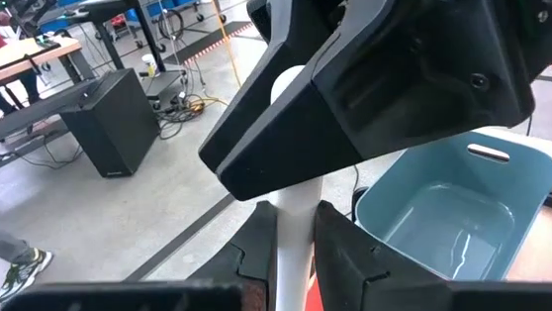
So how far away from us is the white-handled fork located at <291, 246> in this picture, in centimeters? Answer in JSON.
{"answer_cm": 10.8}
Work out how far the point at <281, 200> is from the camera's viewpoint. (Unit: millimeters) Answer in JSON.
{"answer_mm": 103}
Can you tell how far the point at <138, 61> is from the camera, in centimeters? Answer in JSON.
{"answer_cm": 369.0}
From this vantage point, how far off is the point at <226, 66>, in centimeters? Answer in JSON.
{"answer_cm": 344.8}
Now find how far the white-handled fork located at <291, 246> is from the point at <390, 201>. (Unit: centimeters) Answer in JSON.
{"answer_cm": 45.2}
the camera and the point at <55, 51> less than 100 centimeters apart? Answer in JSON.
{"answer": false}
